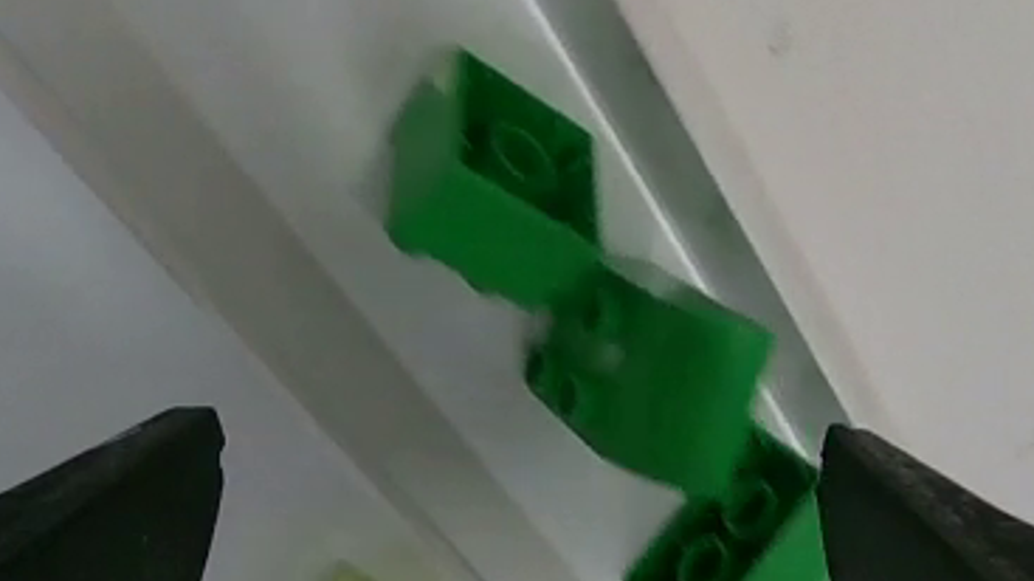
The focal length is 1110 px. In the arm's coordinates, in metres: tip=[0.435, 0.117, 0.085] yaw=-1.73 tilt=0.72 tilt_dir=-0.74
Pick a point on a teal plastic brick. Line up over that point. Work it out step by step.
Teal plastic brick: at (491, 196)
Where the gripper would land: (376, 315)
Offset right in the picture ≈ 0.010 m
Offset up in the picture ≈ 0.028 m
Picture right, in the arm's axes = (cos(yaw), sin(yaw)) = (cos(-1.73), sin(-1.73)) = (-0.159, -0.987)
Picture up, in the arm's axes = (-sin(yaw), cos(yaw)) = (0.987, -0.159)
Move = offset right × picture right + offset up × picture up = 0.010 × (-0.159, -0.987) + 0.028 × (0.987, -0.159) = (0.026, -0.014) m
Goal = tip + move = (0.435, 0.117) + (0.026, -0.014) = (0.461, 0.103) m
Length of the move = √(0.026² + (-0.014)²) = 0.030 m
Lined up before the move (within 0.02 m)? 0.030 ≥ 0.02, so no
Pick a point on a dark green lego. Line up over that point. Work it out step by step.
Dark green lego: at (649, 368)
Where the gripper would land: (376, 315)
Offset right in the picture ≈ 0.040 m
Offset up in the picture ≈ -0.006 m
Picture right, in the arm's axes = (cos(yaw), sin(yaw)) = (cos(-1.73), sin(-1.73)) = (-0.159, -0.987)
Picture up, in the arm's axes = (-sin(yaw), cos(yaw)) = (0.987, -0.159)
Move = offset right × picture right + offset up × picture up = 0.040 × (-0.159, -0.987) + (-0.006) × (0.987, -0.159) = (-0.012, -0.039) m
Goal = tip + move = (0.435, 0.117) + (-0.012, -0.039) = (0.423, 0.078) m
Length of the move = √((-0.012)² + (-0.039)²) = 0.041 m
Lined up before the move (within 0.02 m)? 0.041 ≥ 0.02, so no
